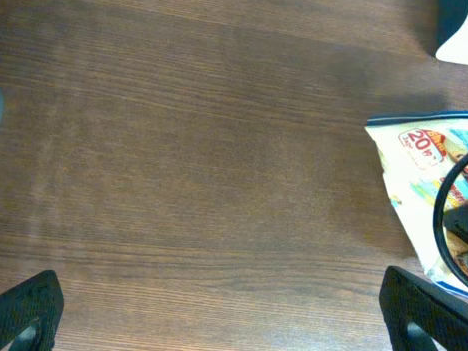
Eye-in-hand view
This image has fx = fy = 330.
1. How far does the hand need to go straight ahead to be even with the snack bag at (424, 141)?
about 0.213 m
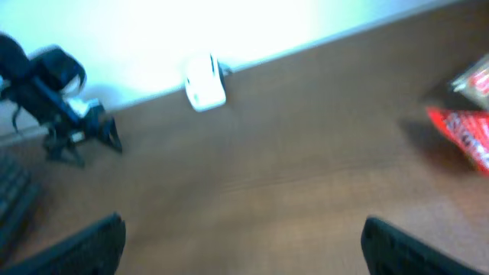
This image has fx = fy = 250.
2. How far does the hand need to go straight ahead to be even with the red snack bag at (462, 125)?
about 0.231 m
